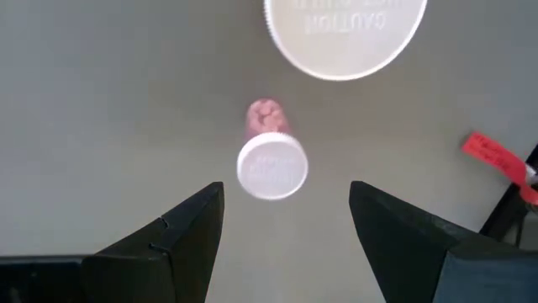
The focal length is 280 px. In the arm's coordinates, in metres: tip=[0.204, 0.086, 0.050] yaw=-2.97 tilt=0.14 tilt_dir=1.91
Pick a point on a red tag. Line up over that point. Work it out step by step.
Red tag: pixel (496, 156)
Going straight down, the gripper lands at: (294, 198)
Offset right in the picture ~ 0.132 m
Offset up in the picture ~ -0.015 m (as if seen from straight overhead; perspective puts the point's pixel above the landing spot)
Picture right, in the arm's axes = (cos(yaw), sin(yaw)) = (cos(-2.97), sin(-2.97)) = (-0.985, -0.171)
Picture up, in the arm's axes = (-sin(yaw), cos(yaw)) = (0.171, -0.985)
Move = offset right * picture right + offset up * picture up = 0.132 * (-0.985, -0.171) + (-0.015) * (0.171, -0.985) = (-0.133, -0.008) m
Target = tip + move = (0.204, 0.086) + (-0.133, -0.008) = (0.071, 0.078) m
Length of the move = sqrt((-0.133)**2 + (-0.008)**2) = 0.133 m
Already lined up (within 0.02 m)? 0.133 >= 0.02, so no
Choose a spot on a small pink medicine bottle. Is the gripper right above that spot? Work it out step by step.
Small pink medicine bottle: pixel (271, 162)
Going straight down, the gripper lands at: (294, 198)
Offset right in the picture ~ -0.009 m
Offset up in the picture ~ 0.016 m
Picture right, in the arm's axes = (cos(yaw), sin(yaw)) = (cos(-2.97), sin(-2.97)) = (-0.985, -0.171)
Picture up, in the arm's axes = (-sin(yaw), cos(yaw)) = (0.171, -0.985)
Move = offset right * picture right + offset up * picture up = -0.009 * (-0.985, -0.171) + 0.016 * (0.171, -0.985) = (0.012, -0.014) m
Target = tip + move = (0.204, 0.086) + (0.012, -0.014) = (0.216, 0.072) m
Length of the move = sqrt(0.012**2 + (-0.014)**2) = 0.018 m
Lined up (within 0.02 m)? 0.018 < 0.02, so yes
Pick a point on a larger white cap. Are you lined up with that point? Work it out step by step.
Larger white cap: pixel (345, 29)
Going straight down, the gripper lands at: (294, 198)
Offset right in the picture ~ 0.012 m
Offset up in the picture ~ 0.062 m
Picture right, in the arm's axes = (cos(yaw), sin(yaw)) = (cos(-2.97), sin(-2.97)) = (-0.985, -0.171)
Picture up, in the arm's axes = (-sin(yaw), cos(yaw)) = (0.171, -0.985)
Move = offset right * picture right + offset up * picture up = 0.012 * (-0.985, -0.171) + 0.062 * (0.171, -0.985) = (-0.001, -0.063) m
Target = tip + move = (0.204, 0.086) + (-0.001, -0.063) = (0.203, 0.023) m
Length of the move = sqrt((-0.001)**2 + (-0.063)**2) = 0.063 m
Lined up (within 0.02 m)? 0.063 >= 0.02, so no
